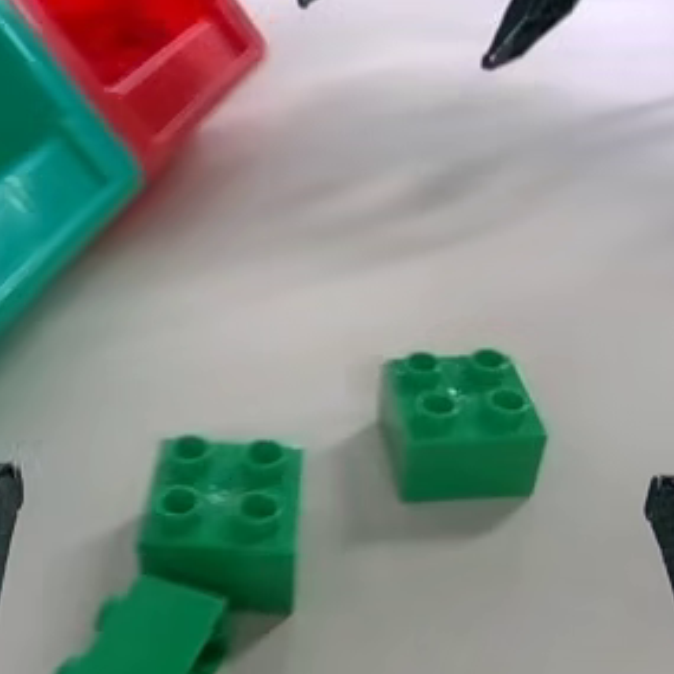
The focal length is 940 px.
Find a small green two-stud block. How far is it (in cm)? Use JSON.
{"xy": [225, 500], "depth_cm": 20.2}
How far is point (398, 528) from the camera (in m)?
0.215
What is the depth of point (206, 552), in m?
0.190
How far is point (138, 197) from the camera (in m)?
0.338
